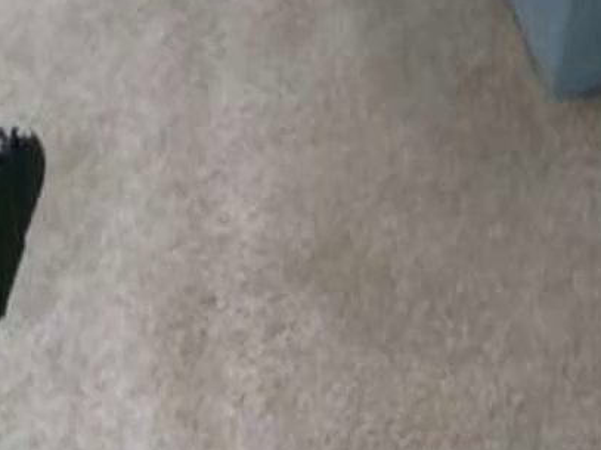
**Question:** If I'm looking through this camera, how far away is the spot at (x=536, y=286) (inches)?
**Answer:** 16.3 inches.

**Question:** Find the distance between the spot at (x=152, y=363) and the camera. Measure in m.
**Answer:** 0.400 meters.

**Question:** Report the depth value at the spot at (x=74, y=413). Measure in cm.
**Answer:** 38.6 centimeters.

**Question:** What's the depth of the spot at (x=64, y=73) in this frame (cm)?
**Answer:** 54.0 centimeters.

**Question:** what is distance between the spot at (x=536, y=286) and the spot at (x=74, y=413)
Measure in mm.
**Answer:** 259 millimeters.

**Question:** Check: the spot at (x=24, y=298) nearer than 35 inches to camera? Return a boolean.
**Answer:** True

